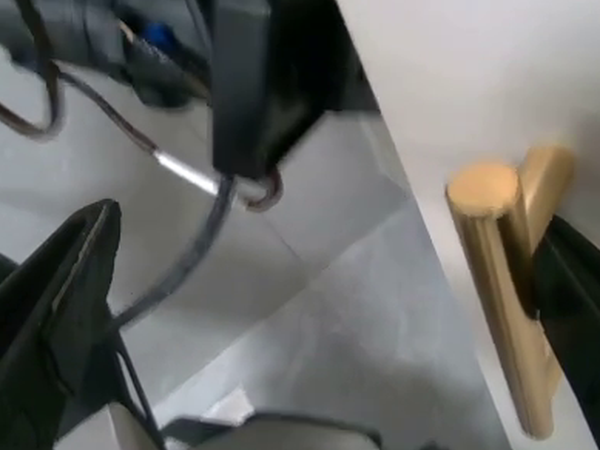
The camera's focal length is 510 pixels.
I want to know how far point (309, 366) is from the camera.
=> Roughly 0.87 meters.
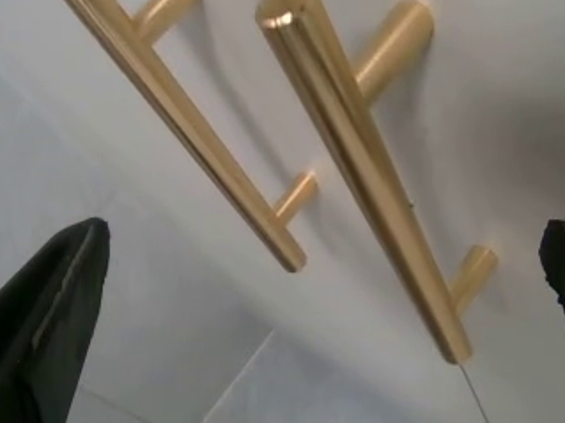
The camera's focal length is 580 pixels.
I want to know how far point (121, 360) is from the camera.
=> Roughly 0.74 meters.
